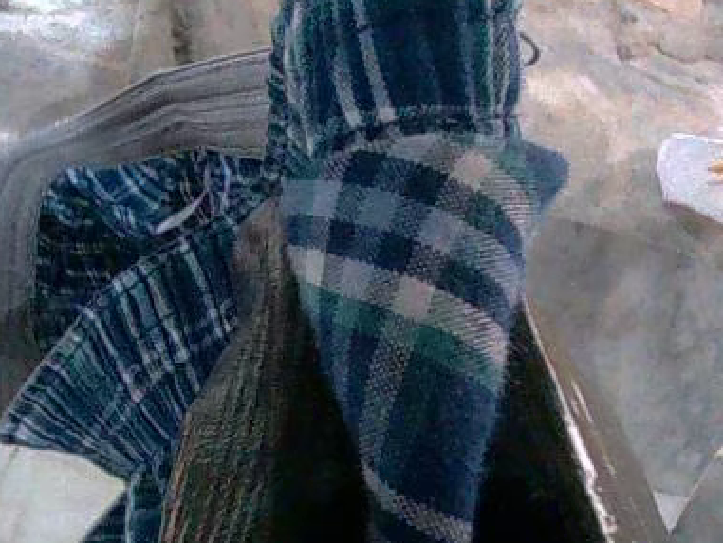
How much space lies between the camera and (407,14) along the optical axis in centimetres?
6.8

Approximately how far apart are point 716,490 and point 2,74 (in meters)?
0.952

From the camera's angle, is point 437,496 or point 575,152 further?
point 575,152

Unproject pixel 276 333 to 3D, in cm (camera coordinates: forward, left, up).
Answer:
(6.8, 0.8, -0.5)

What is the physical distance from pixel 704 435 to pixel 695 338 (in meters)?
0.121

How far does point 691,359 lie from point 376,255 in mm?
1026

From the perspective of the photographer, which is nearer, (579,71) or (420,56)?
(420,56)

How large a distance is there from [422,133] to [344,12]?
0.049 feet

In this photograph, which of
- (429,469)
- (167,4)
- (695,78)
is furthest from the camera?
(695,78)

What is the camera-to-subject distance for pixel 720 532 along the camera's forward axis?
100.9cm

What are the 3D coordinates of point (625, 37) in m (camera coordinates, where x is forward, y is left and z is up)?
(0.959, -0.325, 0.290)

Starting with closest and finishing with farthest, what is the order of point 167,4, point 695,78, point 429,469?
point 429,469 < point 167,4 < point 695,78

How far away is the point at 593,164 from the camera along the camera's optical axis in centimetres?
94.1

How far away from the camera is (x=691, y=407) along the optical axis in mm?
996

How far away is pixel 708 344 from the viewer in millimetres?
1005

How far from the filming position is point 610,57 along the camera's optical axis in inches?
37.42

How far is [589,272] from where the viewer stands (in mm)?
941

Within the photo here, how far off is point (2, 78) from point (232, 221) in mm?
669

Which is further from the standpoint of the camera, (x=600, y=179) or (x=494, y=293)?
(x=600, y=179)

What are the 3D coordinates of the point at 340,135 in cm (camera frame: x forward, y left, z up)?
(7.2, 0.2, 1.3)

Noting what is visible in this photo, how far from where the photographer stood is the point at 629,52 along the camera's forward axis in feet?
3.153

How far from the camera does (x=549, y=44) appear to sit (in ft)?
3.017
